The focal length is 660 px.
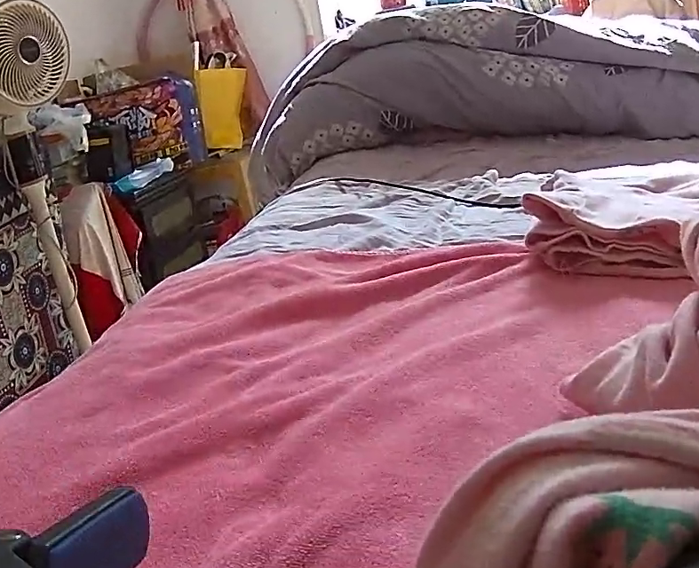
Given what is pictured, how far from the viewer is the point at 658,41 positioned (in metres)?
0.951

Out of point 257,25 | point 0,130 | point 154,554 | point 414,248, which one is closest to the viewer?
point 154,554

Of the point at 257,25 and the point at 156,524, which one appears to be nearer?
the point at 156,524

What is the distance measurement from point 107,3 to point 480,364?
247.3 cm

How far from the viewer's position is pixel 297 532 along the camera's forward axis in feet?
0.706

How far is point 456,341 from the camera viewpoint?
1.171 feet

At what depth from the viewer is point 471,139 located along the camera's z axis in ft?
3.471

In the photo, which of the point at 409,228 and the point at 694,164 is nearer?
the point at 409,228

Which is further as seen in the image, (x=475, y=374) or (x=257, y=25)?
(x=257, y=25)

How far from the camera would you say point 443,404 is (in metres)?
0.291

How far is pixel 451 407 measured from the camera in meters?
0.288

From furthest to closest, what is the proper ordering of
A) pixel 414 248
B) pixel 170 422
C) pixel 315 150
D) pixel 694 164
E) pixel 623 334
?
pixel 315 150
pixel 694 164
pixel 414 248
pixel 623 334
pixel 170 422

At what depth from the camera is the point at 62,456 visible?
267 mm

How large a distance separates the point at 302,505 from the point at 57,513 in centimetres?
9.6

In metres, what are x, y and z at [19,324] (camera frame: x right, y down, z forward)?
(-0.742, 0.079, 1.366)

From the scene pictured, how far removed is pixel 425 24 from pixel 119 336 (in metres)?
0.854

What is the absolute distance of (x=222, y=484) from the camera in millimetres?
251

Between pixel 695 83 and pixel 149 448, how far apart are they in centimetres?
98.8

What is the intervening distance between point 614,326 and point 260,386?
0.196m

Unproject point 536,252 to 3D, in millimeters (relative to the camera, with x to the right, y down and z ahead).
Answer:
(136, -24, 472)

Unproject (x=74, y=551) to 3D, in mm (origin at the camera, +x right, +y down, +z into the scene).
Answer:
(-49, 47, 104)

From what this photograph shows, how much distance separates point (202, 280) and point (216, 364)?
169 mm

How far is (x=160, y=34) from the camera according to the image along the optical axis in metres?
2.474
